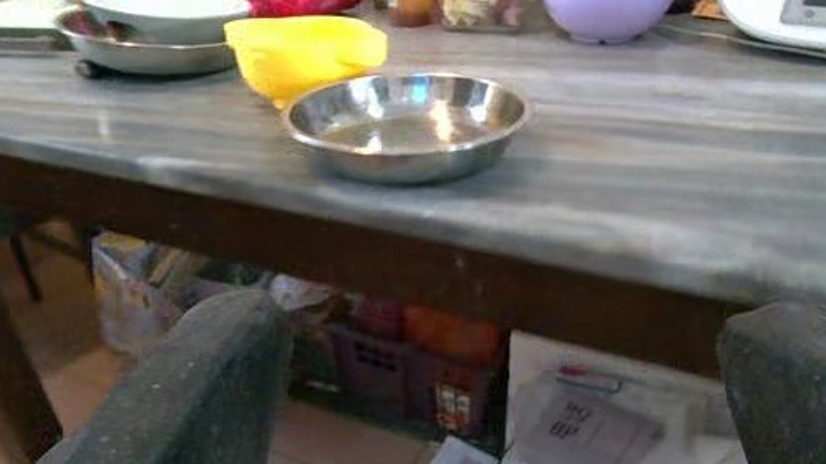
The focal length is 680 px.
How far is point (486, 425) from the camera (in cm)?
116.8
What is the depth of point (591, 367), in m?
0.946
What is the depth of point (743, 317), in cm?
10.0
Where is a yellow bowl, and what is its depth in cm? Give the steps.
Pixel: (289, 57)
Edges: (237, 64), (385, 58)
Size in pixels = sqrt((385 - 237)**2 + (64 - 58)**2) = 148 px
Actual size ~ 11.3 cm
Distance = focal length * actual size / size in pixels = 680 * 11.3 / 148 = 51.9 cm
